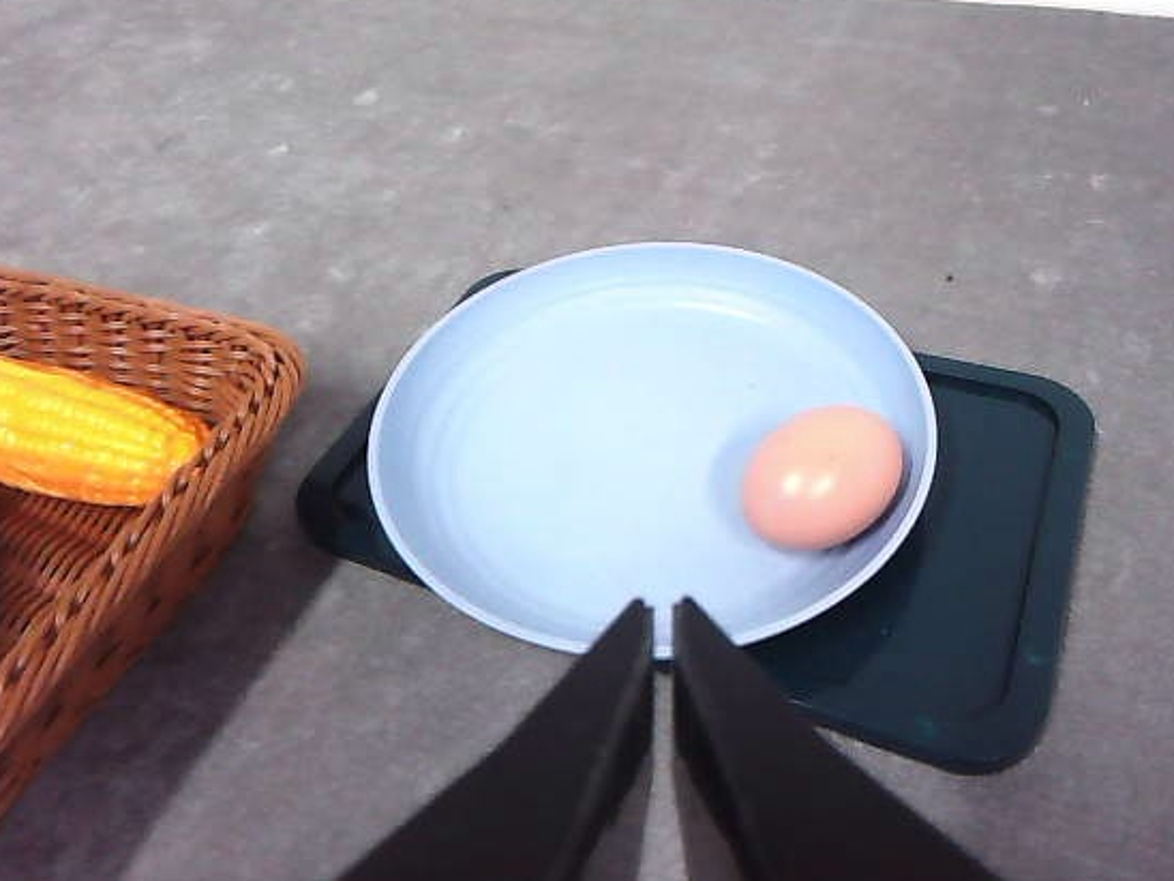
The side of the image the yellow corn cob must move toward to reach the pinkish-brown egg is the right.
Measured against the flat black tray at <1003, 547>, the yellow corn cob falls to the left in the image.
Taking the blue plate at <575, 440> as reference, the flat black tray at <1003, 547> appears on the right side in the photo.
